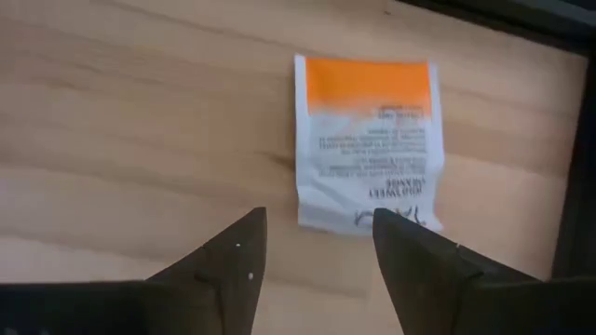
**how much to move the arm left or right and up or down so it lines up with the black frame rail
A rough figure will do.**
0.13 meters right / 0.02 meters up

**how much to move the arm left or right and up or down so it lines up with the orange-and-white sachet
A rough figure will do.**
0.02 meters right / 0.02 meters up

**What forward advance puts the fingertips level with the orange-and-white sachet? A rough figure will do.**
Roughly 0.03 meters

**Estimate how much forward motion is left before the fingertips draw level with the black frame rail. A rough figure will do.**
Roughly 0.05 meters

